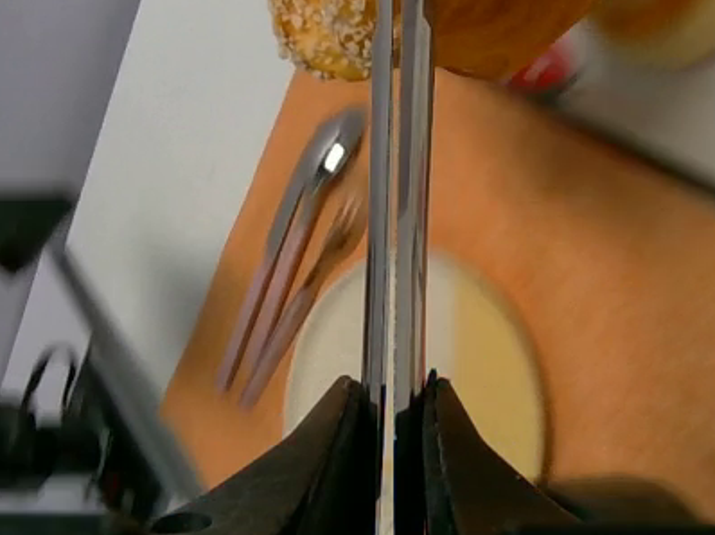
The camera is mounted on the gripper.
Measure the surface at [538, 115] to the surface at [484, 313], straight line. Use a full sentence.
Measured in 3D, the distance from the surface at [538, 115] to the surface at [484, 313] is 0.110 m.
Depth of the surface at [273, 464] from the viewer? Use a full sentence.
The surface at [273, 464] appears at a camera distance of 0.095 m.
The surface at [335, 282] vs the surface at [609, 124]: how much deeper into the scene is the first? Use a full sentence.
Relative to the surface at [609, 124], the surface at [335, 282] is further back by 0.133 m.
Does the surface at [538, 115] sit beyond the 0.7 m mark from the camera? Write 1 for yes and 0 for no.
0
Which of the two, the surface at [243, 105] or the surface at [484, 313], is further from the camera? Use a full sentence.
In terms of distance to the camera, between the surface at [243, 105] and the surface at [484, 313] the larger belongs to the surface at [243, 105].
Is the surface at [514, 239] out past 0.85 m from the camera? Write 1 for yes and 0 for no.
0
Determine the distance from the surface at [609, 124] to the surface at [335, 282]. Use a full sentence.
The real-world distance between the surface at [609, 124] and the surface at [335, 282] is approximately 0.212 m.
